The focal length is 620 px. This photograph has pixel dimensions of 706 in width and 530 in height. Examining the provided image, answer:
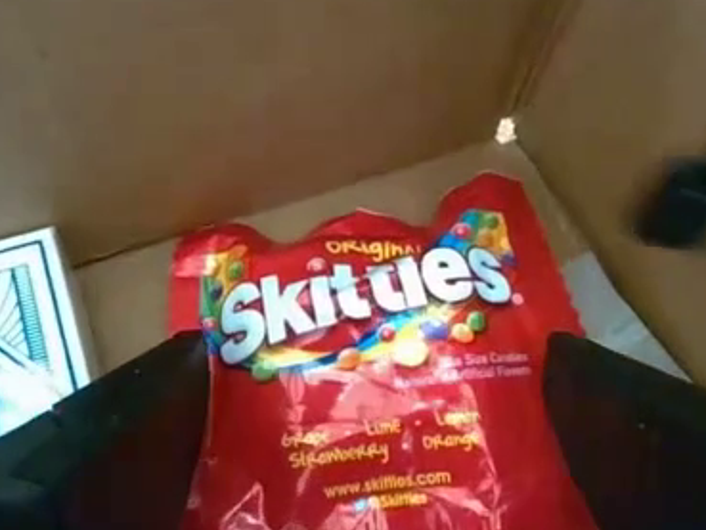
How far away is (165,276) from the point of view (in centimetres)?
12.7

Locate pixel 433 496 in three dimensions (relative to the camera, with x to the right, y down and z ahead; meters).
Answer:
(0.013, 0.037, 0.100)

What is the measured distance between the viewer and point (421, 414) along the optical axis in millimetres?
106

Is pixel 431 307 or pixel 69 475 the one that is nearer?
pixel 69 475

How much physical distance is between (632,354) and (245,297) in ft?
0.248

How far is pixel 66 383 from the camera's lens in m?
0.103

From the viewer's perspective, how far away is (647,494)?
81 millimetres

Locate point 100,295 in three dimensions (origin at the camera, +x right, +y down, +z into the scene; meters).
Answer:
(-0.052, 0.006, 0.125)

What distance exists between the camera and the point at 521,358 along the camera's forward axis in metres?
0.112

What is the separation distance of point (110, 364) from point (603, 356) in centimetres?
8.9

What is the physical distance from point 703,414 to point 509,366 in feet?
0.127

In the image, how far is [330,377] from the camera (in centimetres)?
10.8

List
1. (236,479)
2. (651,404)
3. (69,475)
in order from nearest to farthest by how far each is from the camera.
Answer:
1. (69,475)
2. (651,404)
3. (236,479)

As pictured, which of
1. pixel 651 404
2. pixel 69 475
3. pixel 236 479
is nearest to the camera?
pixel 69 475

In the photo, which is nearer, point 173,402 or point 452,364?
point 173,402

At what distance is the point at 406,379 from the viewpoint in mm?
109

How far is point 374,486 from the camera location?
3.95 inches

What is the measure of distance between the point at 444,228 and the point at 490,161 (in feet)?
0.107

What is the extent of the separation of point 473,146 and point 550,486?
0.264 feet

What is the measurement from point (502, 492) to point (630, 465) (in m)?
0.023

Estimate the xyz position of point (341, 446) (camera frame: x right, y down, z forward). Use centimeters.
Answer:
(-0.2, 3.0, 10.3)

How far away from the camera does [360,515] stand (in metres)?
0.098
